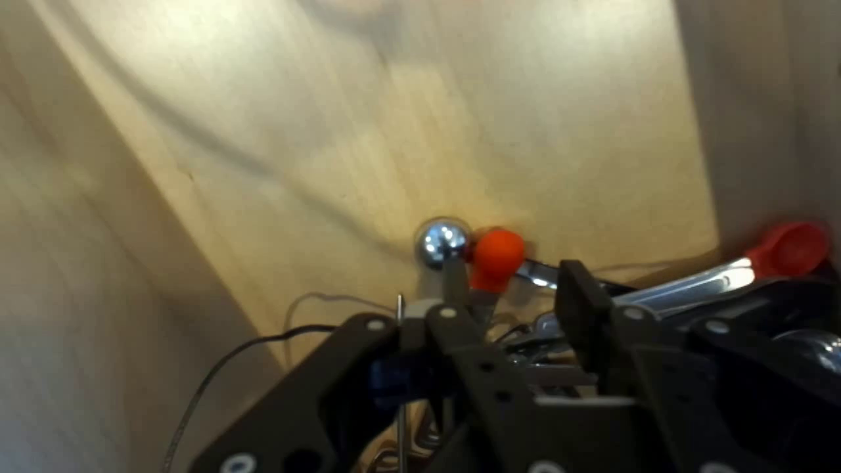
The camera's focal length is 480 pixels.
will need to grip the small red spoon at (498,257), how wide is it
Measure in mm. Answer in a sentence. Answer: For the small red spoon at (498,257), the width is 17 mm.
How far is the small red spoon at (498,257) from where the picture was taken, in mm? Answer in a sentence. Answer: The distance between the lens and the small red spoon at (498,257) is 177 mm.
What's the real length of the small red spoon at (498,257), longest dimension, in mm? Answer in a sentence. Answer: The longest visible dimension of the small red spoon at (498,257) is 25 mm.
